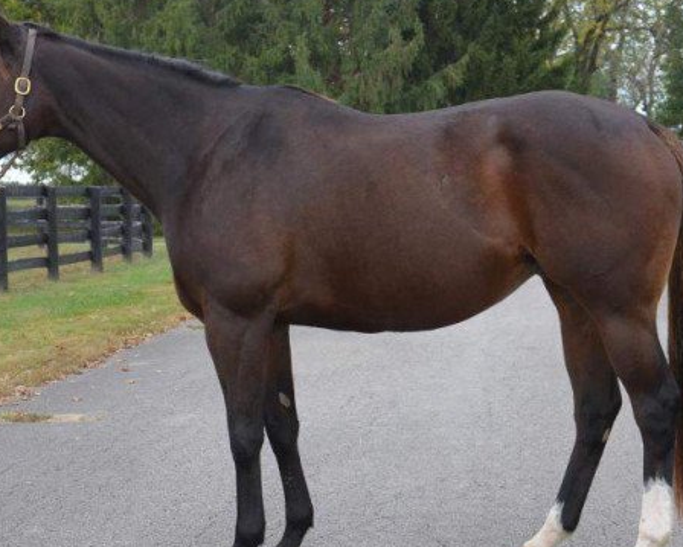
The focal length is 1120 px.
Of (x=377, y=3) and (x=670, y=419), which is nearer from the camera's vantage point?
(x=670, y=419)

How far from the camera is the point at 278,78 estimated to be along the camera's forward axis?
36892 millimetres

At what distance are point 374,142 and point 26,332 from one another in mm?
7936

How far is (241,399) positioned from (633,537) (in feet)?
5.88

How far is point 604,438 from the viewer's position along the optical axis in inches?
185

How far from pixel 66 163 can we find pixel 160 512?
35374 millimetres

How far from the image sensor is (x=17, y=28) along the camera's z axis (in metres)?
4.63

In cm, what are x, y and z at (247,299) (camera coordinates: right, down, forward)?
(-36, 10, 428)

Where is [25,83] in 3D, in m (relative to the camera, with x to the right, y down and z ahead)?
(-1.29, -0.78, 4.58)

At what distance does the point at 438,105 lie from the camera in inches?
1522

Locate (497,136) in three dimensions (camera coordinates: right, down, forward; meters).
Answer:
(0.61, -0.53, 4.37)

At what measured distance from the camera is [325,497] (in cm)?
545

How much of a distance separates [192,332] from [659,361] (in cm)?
830

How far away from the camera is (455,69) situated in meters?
36.9

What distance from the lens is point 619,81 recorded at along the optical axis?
56689mm

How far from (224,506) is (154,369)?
447 cm

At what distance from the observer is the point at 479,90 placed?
38096mm

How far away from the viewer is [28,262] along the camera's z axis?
17.1 m

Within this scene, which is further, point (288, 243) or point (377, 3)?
point (377, 3)

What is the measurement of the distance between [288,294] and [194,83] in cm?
105

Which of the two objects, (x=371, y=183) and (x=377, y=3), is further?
(x=377, y=3)
